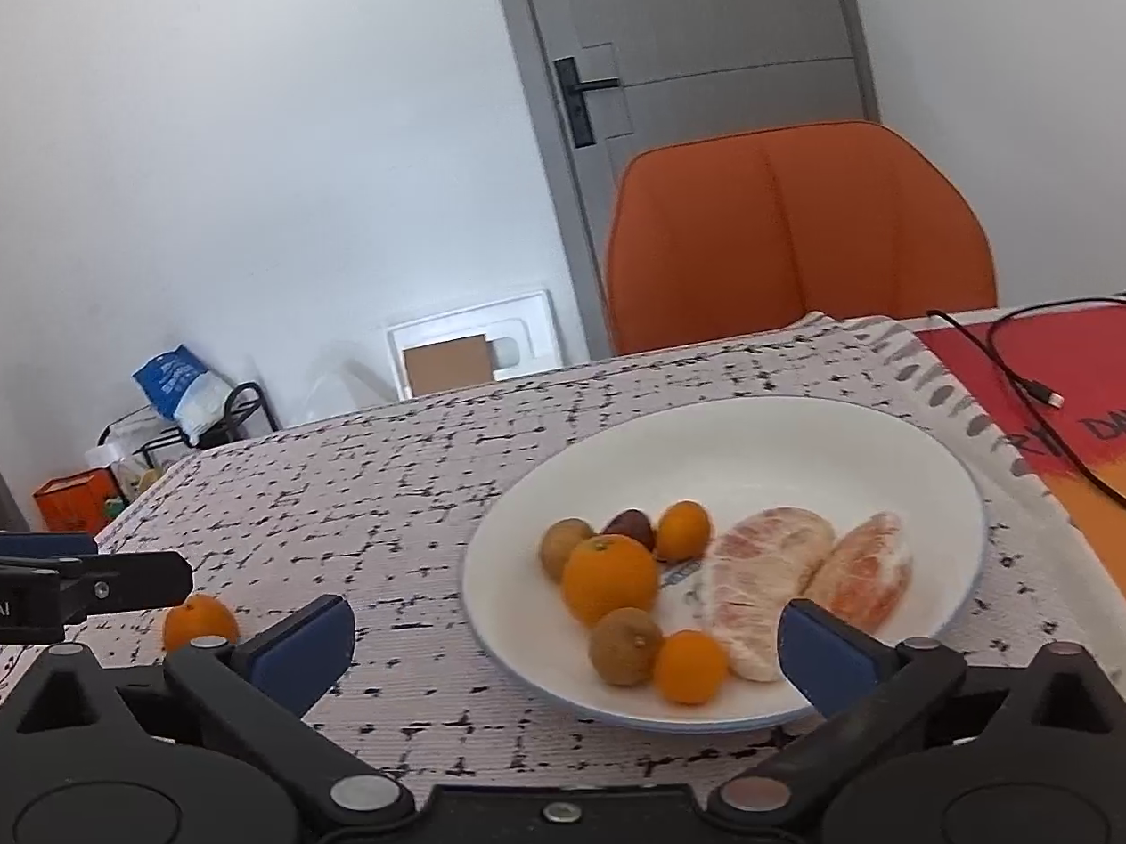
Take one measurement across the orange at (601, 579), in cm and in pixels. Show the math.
Actual span ~ 3.7 cm
Edges: (561, 591), (656, 563)
Span in pixels = sqrt((656 - 561)**2 + (591 - 563)**2) = 99 px
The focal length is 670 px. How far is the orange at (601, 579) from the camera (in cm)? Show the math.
Depth = focal length * actual span / span in pixels = 670 * 3.7 / 99 = 25.0 cm
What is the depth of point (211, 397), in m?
1.769
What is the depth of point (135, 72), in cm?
148.0
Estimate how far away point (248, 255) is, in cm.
172.9
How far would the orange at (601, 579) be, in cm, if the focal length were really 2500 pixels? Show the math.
Depth = focal length * actual span / span in pixels = 2500 * 3.7 / 99 = 93.4 cm
